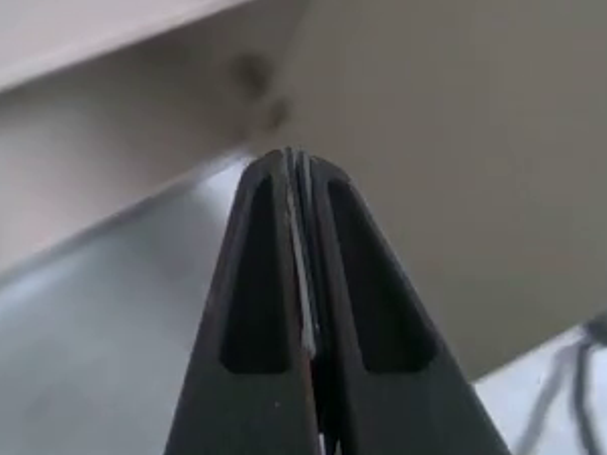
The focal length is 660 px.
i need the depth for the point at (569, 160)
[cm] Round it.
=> about 57cm
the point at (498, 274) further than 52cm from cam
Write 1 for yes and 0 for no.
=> 1
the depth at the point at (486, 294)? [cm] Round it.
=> about 68cm
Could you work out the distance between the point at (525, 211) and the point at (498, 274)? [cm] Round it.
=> about 8cm
